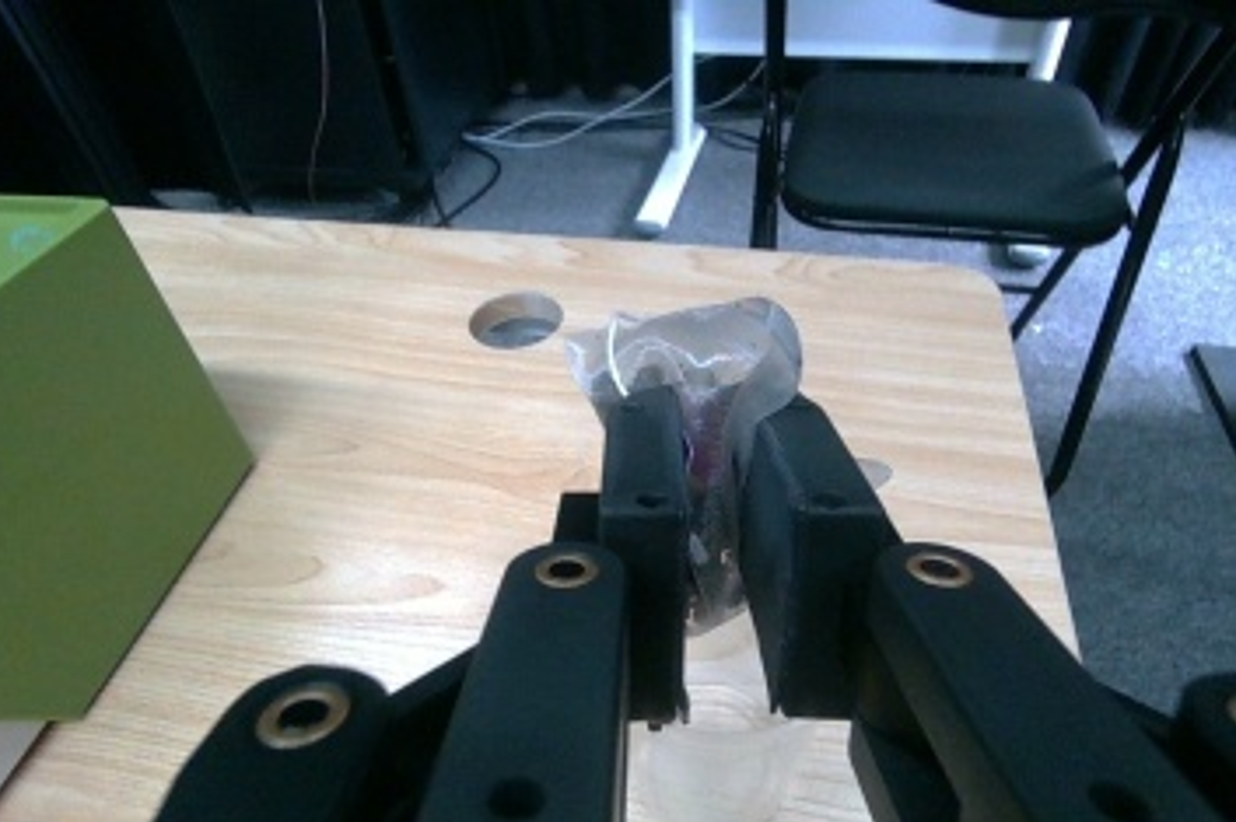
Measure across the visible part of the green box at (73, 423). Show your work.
Physical size ≈ 17.2 cm
Opposite edges: (73, 201), (73, 718)
Apparent size = 718 - 201 = 517 px
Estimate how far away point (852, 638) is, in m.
0.079
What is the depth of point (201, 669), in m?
0.266
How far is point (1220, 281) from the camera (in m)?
1.394
